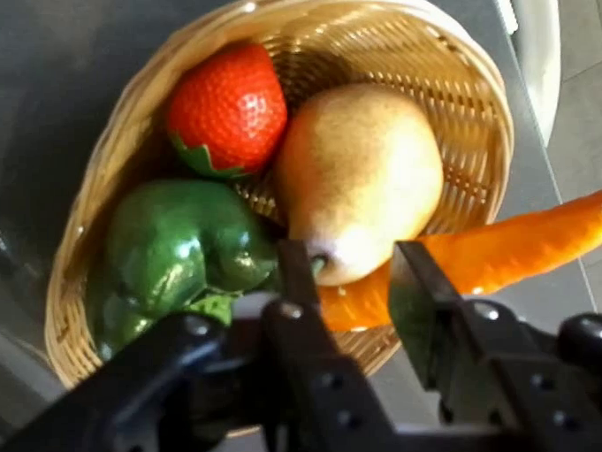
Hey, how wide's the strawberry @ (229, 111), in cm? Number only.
4.2
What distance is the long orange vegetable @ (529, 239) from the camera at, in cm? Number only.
19.9
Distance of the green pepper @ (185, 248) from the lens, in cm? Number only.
20.7
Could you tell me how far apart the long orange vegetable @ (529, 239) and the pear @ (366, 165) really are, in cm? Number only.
5.5
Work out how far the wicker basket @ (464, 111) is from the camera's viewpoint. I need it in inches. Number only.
9.0
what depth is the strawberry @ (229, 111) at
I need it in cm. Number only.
21.0
